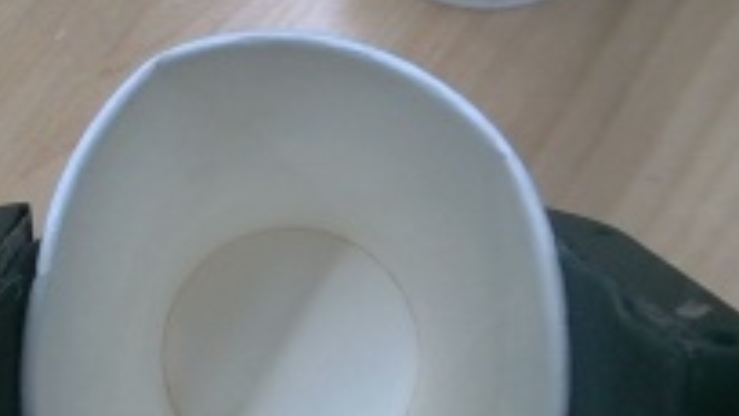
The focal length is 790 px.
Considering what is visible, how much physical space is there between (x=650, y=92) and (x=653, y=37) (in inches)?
0.56

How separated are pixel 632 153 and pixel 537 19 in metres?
0.040

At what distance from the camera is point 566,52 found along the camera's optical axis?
20.7cm

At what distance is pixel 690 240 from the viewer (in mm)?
195

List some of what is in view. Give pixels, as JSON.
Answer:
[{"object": "single paper cup", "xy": [291, 363]}]

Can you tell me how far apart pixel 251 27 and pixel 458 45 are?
5.3 cm

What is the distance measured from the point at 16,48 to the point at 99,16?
25 millimetres

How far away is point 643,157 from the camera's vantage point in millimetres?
200

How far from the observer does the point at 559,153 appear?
0.200 m

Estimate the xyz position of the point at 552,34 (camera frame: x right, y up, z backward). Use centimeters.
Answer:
(4.3, 4.2, -20.8)

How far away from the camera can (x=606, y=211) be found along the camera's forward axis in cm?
19.6

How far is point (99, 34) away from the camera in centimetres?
20.6

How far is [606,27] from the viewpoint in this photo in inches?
8.22

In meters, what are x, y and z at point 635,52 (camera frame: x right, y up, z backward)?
(0.062, 0.037, -0.207)

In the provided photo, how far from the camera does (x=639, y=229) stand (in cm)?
19.5
